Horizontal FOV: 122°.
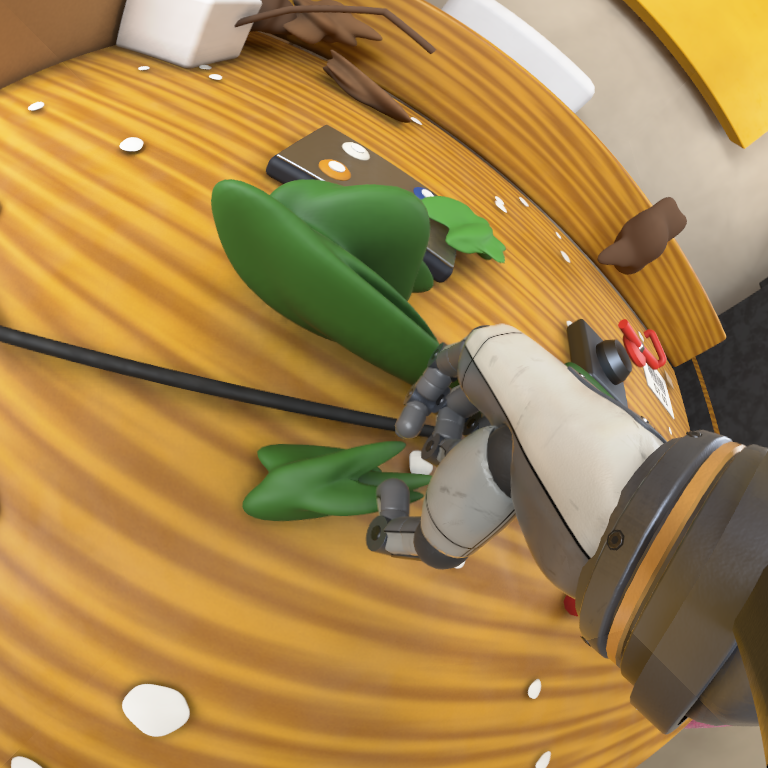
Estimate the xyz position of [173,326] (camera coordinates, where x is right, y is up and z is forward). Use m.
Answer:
(-0.135, 0.037, 0.202)

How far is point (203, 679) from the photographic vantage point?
0.417 ft

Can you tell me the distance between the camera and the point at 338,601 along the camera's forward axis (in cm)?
18.6

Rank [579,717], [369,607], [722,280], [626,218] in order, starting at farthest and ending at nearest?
[722,280], [626,218], [579,717], [369,607]

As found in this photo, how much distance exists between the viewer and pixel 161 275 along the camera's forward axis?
21.0 cm

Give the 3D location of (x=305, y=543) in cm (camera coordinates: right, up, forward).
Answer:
(-4.6, -9.3, 19.3)

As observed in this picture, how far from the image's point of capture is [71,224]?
0.589ft

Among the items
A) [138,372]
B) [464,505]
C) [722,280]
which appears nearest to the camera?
[464,505]

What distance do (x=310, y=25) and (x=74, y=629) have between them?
84.5 cm

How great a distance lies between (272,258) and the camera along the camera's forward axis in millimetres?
182

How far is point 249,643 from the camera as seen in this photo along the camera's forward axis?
0.150 metres

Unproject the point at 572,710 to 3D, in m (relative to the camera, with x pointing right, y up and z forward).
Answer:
(0.193, -0.334, 0.224)

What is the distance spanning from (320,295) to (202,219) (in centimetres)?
14.7

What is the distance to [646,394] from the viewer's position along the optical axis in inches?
25.67

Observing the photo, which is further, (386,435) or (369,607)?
(386,435)

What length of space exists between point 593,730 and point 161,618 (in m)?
0.456

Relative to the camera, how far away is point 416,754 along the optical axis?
0.153 metres

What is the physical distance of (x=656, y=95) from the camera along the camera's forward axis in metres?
0.763

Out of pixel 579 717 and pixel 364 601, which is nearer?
pixel 364 601

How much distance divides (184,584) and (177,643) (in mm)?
34

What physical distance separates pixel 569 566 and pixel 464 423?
119mm

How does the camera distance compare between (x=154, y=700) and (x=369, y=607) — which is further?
(x=369, y=607)

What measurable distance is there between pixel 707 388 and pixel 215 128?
5.575ft
